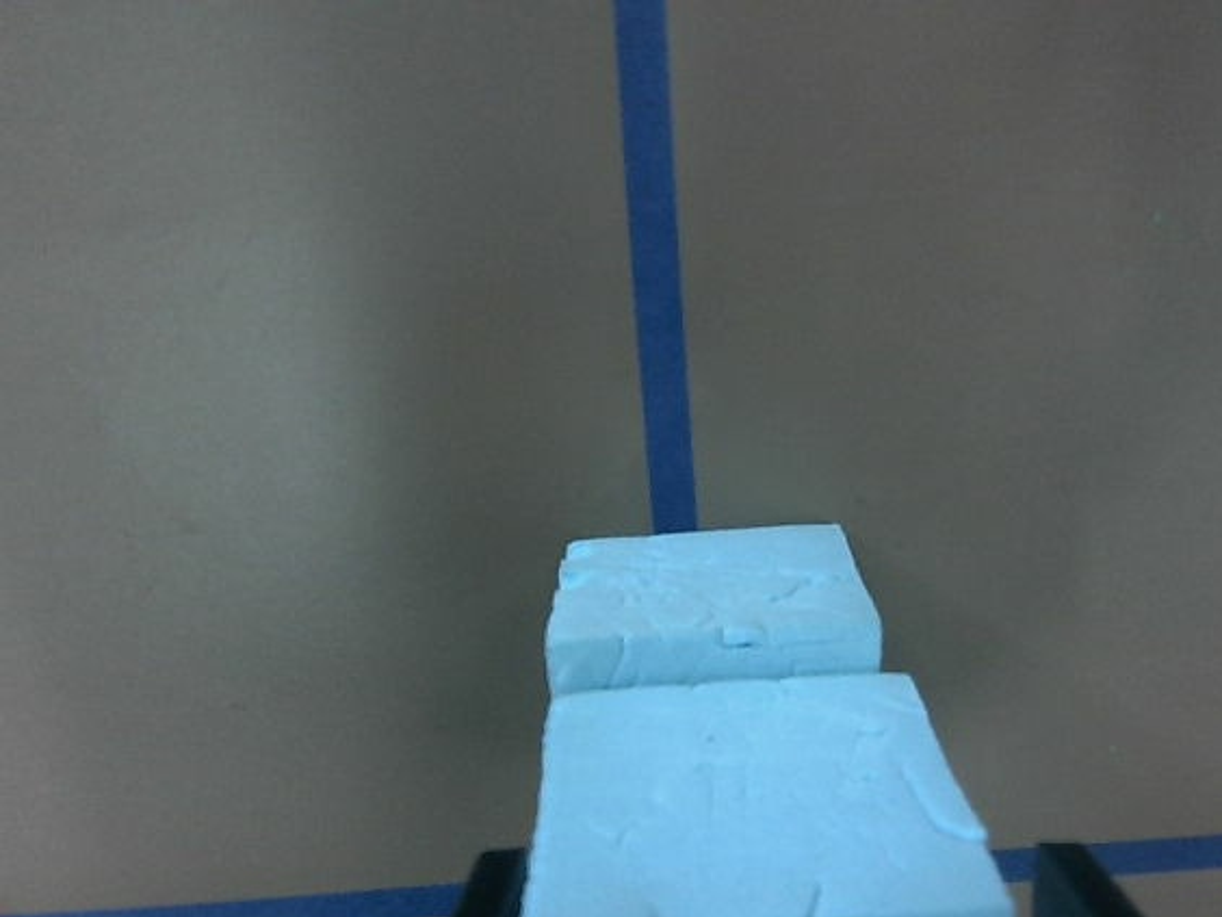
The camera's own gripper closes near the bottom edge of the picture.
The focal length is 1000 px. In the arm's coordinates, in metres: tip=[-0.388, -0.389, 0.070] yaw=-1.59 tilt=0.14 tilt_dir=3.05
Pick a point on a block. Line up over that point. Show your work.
Block: at (763, 866)
Where the gripper would land: (777, 884)
Offset right in the picture ≈ -0.003 m
Offset up in the picture ≈ 0.020 m
Picture right, in the arm's axes = (cos(yaw), sin(yaw)) = (cos(-1.59), sin(-1.59)) = (-0.019, -1.000)
Picture up, in the arm's axes = (-sin(yaw), cos(yaw)) = (1.000, -0.019)
Move = offset right * picture right + offset up * picture up = -0.003 * (-0.019, -1.000) + 0.020 * (1.000, -0.019) = (0.020, 0.003) m
New position = tip + move = (-0.388, -0.389) + (0.020, 0.003) = (-0.368, -0.386) m
Length of the move = sqrt(0.020^2 + 0.003^2) = 0.02022 m
Already lined up (within 0.02 m)? 0.02022 >= 0.02, so no
